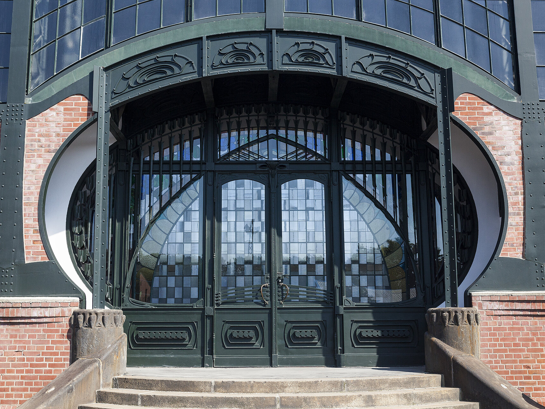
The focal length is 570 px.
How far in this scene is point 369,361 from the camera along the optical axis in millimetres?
7657

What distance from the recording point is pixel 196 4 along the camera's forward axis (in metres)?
7.46

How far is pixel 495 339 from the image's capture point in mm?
6692

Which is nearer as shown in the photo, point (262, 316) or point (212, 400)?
point (212, 400)

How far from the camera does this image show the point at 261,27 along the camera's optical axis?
23.8 ft

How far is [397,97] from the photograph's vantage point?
8258 millimetres

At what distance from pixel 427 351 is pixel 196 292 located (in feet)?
10.4

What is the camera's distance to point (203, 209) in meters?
8.16

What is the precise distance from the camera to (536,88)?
749 cm

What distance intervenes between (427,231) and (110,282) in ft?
14.7

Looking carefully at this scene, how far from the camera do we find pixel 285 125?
851 centimetres

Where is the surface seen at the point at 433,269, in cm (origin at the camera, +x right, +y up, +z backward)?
(225, -91, -803)

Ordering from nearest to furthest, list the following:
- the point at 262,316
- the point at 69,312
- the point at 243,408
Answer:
the point at 243,408 < the point at 69,312 < the point at 262,316

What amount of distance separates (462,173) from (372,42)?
2.18 meters

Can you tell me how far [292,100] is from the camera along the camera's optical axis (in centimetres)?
846

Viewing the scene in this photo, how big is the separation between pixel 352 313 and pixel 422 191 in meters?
2.03

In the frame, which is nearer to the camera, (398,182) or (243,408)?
(243,408)

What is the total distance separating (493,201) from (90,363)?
535 centimetres

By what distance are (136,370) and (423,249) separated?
164 inches

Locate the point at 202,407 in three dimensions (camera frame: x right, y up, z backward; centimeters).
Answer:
(-68, -196, -557)

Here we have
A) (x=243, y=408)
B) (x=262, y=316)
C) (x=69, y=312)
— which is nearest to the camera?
(x=243, y=408)

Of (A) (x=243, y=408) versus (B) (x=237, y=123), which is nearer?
(A) (x=243, y=408)

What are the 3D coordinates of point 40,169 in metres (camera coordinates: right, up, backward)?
(-2.88, 0.43, -7.12)
